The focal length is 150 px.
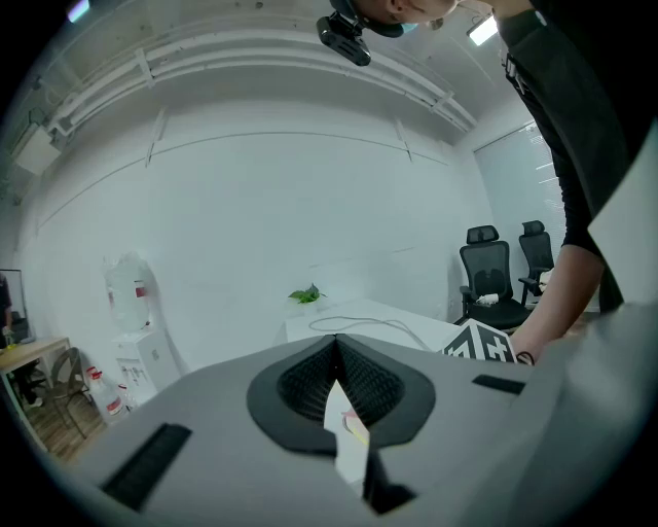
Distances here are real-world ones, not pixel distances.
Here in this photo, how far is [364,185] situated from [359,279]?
78.0 centimetres

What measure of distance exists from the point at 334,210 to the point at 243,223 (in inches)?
25.22

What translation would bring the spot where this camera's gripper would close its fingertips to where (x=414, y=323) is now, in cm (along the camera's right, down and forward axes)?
(34.8, 20.9, 48.9)

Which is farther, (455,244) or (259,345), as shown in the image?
(455,244)

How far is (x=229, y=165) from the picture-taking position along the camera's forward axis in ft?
2.838

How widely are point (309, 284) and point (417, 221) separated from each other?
1221 mm

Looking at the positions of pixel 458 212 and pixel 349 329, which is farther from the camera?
pixel 458 212

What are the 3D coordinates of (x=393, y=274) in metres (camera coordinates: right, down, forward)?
(0.525, 0.099, 1.282)

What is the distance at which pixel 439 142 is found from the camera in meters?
1.752

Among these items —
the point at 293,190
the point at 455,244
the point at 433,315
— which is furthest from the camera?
the point at 455,244

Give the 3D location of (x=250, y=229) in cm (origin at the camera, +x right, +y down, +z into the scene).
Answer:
(-52.4, -21.7, 91.5)

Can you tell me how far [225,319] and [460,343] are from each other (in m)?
1.117

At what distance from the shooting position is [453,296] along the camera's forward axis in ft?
5.460

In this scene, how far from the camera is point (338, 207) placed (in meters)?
1.126

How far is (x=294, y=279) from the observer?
3.280 feet

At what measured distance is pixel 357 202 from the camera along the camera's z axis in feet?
3.878

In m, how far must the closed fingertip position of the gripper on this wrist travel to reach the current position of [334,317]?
0.806

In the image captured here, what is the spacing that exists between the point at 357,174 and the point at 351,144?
0.322m

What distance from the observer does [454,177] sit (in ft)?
5.903

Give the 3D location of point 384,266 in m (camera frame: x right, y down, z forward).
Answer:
(0.428, 0.027, 1.248)

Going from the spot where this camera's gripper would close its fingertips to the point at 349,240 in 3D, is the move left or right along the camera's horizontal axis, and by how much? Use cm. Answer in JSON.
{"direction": "right", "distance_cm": 11.7}

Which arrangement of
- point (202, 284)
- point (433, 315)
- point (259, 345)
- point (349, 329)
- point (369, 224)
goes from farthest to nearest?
point (433, 315), point (369, 224), point (259, 345), point (202, 284), point (349, 329)

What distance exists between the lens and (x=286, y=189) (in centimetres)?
99.7

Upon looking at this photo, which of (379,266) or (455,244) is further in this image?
(455,244)

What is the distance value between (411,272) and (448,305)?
0.852 meters

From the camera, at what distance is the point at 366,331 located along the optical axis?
2.070 ft

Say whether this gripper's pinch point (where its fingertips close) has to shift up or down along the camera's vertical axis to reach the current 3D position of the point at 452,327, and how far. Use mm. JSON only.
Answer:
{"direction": "down", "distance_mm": 196}
